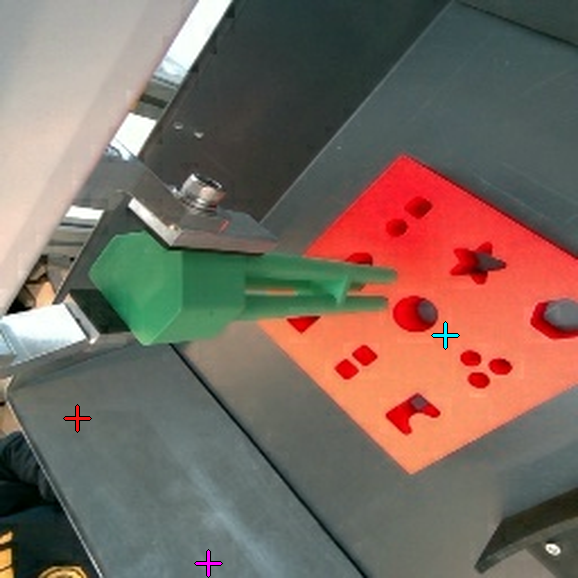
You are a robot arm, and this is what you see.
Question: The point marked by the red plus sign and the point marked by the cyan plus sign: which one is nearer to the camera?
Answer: the point marked by the cyan plus sign

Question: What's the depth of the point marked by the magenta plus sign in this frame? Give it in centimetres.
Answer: 43.9 cm

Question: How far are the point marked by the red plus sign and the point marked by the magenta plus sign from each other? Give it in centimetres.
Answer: 24.3 cm

